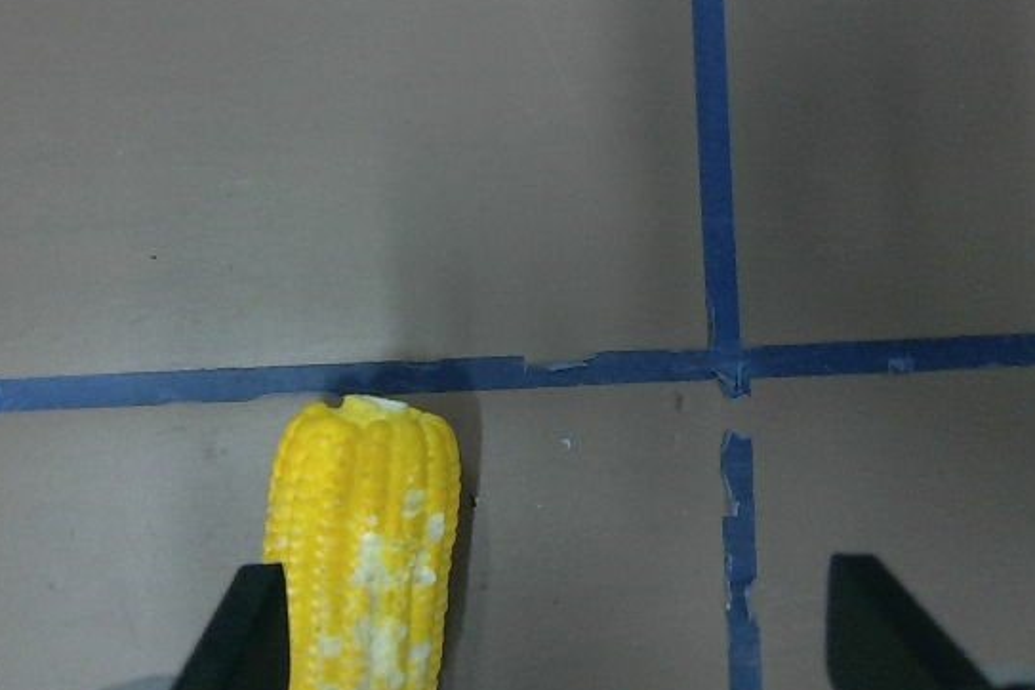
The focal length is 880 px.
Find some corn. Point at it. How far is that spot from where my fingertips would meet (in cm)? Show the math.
Where the fingertips would meet: at (550, 581), depth ≈ 16.0 cm
Corn: at (365, 488), depth ≈ 21.3 cm
Ahead = object depth − fingertip depth = 21.3 − 16.0 = 5.3 cm
Right of the fingertips ≈ -4.1 cm
Down from the fingertips ≈ -0.3 cm
Distance = √(ahead² + right² + down²) = √(5.3² + (-4.1)² + (-0.3)²) = 6.7 cm
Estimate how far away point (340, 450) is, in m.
0.214
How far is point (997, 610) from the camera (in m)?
0.248
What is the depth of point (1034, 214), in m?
0.250
